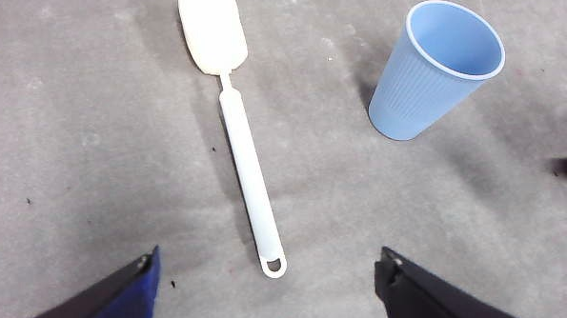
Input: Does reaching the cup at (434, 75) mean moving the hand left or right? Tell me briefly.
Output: For the cup at (434, 75), it's right.
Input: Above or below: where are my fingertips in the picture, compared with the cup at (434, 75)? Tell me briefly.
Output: In the picture, the fingertips are below the cup at (434, 75).
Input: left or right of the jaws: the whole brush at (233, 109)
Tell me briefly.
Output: Left, I think.
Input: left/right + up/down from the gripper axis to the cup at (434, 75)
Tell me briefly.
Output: Move the gripper 12.3cm to the right and 2.8cm up.
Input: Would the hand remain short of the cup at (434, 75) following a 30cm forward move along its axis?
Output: no
